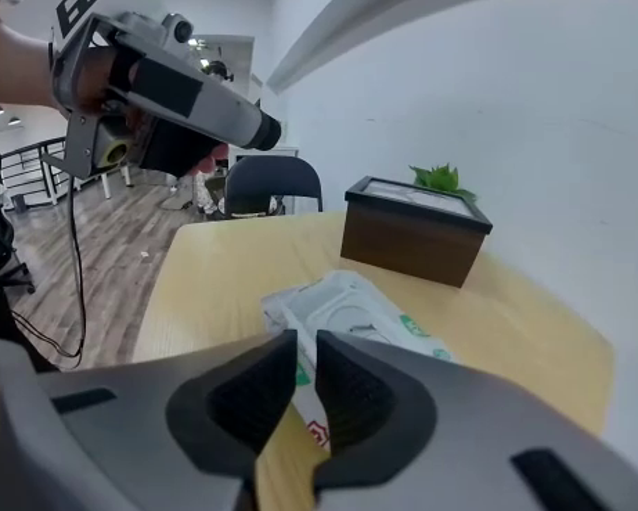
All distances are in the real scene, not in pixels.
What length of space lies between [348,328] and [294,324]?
0.05 m

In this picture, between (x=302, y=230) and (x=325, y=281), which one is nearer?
(x=325, y=281)

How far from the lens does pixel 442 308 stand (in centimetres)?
26.4

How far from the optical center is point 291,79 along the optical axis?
1.56 m

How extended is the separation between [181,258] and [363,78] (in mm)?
929

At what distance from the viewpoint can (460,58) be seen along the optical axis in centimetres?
32.9

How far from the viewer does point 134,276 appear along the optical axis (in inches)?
45.01

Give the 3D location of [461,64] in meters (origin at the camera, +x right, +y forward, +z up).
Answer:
(0.360, 0.333, 0.451)

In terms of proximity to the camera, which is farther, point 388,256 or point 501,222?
point 501,222

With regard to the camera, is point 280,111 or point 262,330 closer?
point 262,330

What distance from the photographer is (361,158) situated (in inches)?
32.12

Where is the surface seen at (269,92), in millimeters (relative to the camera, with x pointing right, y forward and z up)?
(-642, 2218, 2136)

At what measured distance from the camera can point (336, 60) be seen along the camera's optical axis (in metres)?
0.83

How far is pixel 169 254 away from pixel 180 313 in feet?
0.48

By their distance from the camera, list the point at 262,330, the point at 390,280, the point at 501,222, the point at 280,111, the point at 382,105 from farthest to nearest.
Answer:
the point at 280,111 → the point at 382,105 → the point at 501,222 → the point at 390,280 → the point at 262,330

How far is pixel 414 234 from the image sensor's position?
28.6 cm

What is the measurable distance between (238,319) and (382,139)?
742 millimetres

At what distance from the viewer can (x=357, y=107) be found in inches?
30.29

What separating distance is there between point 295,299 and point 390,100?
73.7 centimetres

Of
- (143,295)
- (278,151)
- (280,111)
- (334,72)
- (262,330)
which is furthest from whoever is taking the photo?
(280,111)

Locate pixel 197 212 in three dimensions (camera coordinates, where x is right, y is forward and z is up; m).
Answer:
(-1.334, 2.047, 0.449)

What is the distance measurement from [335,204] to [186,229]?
84.2cm

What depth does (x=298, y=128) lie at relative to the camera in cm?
153.4
